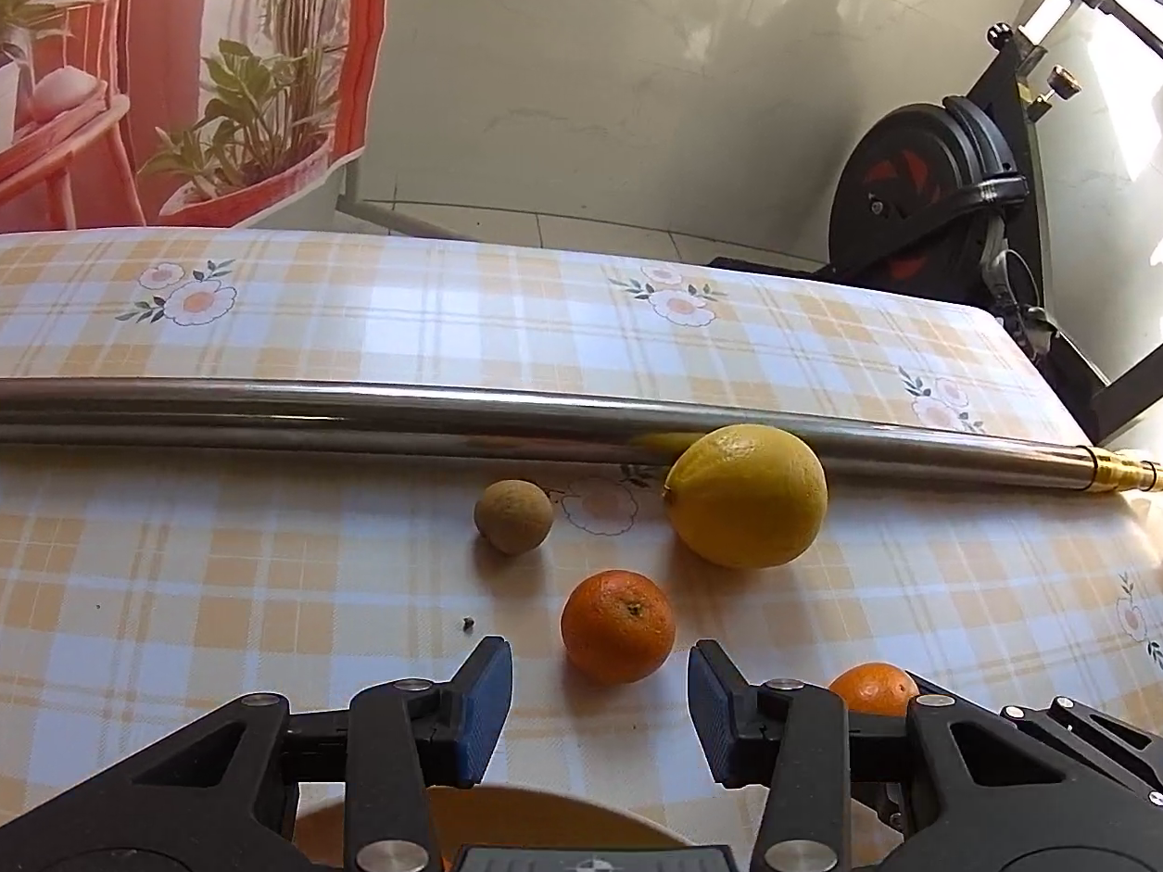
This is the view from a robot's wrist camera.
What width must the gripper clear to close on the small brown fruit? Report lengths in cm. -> approx. 3 centimeters
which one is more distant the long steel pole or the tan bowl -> the long steel pole
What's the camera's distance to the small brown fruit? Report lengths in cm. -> approx. 25 centimeters
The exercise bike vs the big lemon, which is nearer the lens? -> the big lemon
